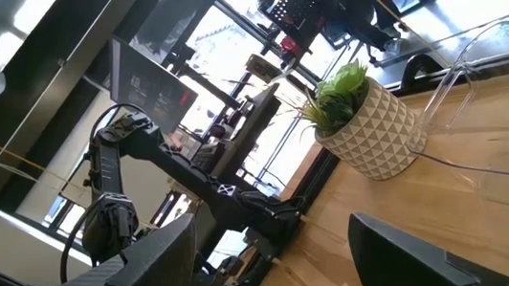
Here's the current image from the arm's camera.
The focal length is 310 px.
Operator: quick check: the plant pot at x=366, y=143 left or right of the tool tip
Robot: right
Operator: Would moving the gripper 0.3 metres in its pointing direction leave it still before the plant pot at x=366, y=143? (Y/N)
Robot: Y
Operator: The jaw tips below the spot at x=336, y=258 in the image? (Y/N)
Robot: N
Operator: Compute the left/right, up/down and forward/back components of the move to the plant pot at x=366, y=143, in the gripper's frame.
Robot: right: 0.171 metres, down: 0.068 metres, forward: 0.357 metres
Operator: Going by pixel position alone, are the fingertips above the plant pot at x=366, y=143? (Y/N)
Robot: N
